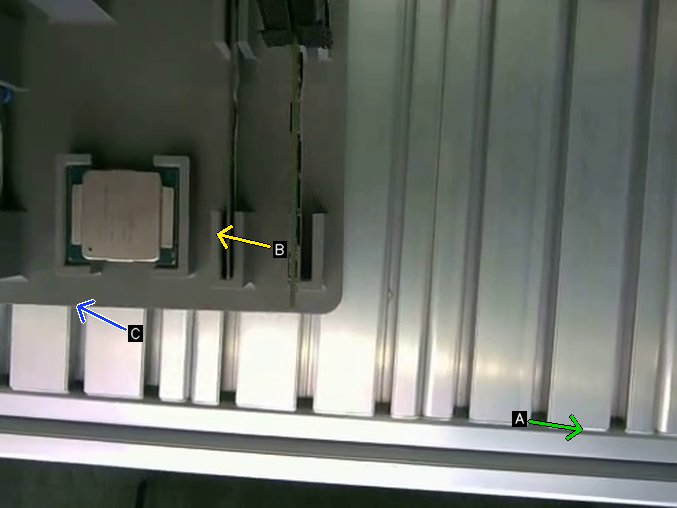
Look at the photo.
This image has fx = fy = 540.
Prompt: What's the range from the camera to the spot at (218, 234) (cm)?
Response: 24.2 cm

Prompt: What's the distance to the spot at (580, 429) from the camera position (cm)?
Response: 28.0 cm

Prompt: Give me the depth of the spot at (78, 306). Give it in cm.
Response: 27.0 cm

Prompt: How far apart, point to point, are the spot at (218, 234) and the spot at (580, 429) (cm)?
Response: 20.6 cm

